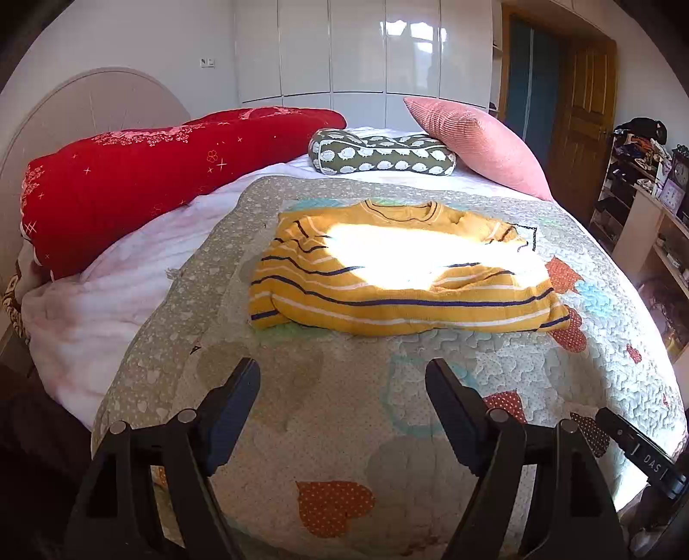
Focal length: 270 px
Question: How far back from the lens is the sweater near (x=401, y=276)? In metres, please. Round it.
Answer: 0.31 m.

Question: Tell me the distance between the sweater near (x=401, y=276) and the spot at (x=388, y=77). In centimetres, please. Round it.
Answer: 203 cm.

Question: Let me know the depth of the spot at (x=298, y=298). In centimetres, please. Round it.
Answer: 27 cm.

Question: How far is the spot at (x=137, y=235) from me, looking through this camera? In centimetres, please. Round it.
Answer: 46 cm.

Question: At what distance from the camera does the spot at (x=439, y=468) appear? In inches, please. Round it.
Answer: 7 in.

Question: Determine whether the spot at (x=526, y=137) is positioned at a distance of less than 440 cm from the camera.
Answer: Yes.

